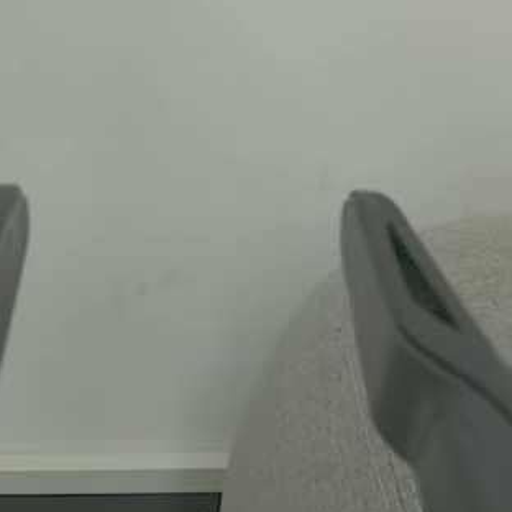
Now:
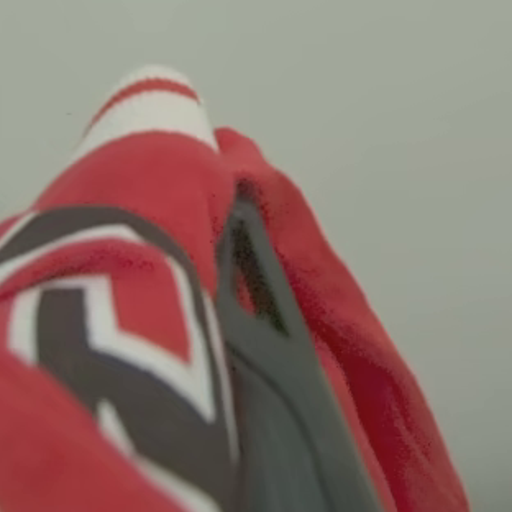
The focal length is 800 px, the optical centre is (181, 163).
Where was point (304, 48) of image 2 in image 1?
out of view
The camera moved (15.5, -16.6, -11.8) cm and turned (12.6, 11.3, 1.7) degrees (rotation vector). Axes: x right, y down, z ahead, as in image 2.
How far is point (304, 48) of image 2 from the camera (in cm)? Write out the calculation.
In image 1: out of view, so can't triangulate
Estimated depth ≈ 53.1 cm
